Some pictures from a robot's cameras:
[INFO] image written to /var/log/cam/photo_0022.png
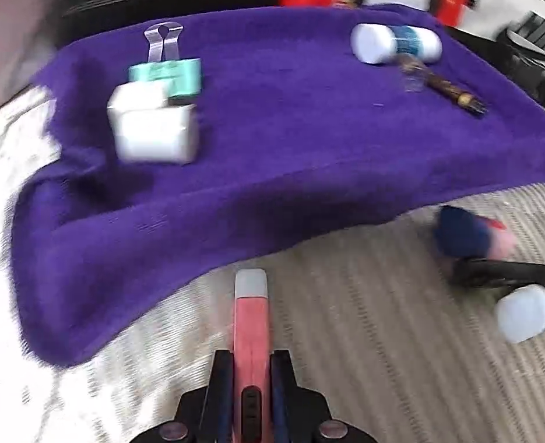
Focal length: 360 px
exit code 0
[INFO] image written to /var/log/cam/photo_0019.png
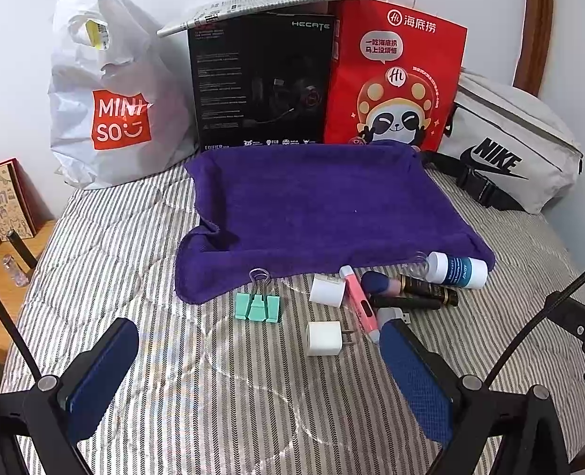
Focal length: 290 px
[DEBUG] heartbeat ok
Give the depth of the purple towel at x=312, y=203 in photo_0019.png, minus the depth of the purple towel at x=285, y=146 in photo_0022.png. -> 0.189 metres
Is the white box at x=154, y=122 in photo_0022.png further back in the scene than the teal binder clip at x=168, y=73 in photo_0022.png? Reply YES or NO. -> NO
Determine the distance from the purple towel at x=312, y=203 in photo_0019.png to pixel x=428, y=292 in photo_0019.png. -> 0.187 metres
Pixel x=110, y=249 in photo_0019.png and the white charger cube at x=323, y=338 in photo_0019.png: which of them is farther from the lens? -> pixel x=110, y=249 in photo_0019.png
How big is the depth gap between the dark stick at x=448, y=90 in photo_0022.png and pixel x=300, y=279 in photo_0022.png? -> 0.105 metres
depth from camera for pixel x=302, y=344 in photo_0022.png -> 0.131 metres
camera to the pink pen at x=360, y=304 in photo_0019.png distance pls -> 0.272 metres
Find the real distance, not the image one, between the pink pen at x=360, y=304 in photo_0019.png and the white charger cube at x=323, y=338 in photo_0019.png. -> 0.058 metres
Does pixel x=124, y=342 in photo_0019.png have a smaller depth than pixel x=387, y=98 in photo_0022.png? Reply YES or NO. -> YES
